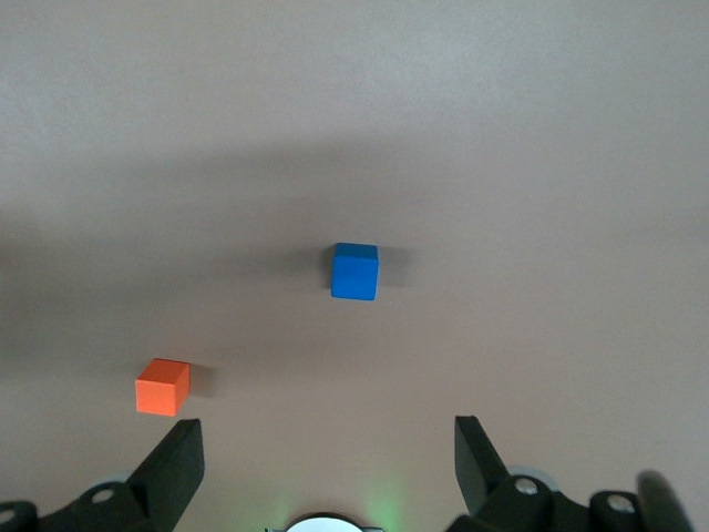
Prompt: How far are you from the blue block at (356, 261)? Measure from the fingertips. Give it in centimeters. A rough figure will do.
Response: 31 cm

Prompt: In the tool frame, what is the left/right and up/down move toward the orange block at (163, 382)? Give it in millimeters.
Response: Left by 227 mm / down by 125 mm

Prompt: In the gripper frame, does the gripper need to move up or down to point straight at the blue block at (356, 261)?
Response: Up

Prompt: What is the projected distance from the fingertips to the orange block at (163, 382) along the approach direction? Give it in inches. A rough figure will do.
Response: 14 in

